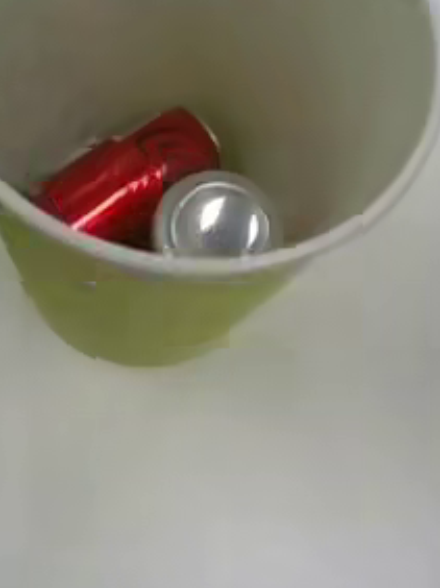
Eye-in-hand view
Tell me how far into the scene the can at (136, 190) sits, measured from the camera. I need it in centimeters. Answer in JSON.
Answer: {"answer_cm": 47.5}
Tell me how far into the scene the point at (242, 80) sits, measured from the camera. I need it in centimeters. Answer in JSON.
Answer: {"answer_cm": 47.1}
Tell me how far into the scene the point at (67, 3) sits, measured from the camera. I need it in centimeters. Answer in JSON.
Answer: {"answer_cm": 41.2}
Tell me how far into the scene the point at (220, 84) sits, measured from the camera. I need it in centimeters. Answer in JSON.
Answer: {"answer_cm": 48.3}
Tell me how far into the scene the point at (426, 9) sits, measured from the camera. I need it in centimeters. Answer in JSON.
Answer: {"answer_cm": 33.5}
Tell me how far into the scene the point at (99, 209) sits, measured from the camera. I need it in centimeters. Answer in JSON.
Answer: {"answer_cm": 47.0}
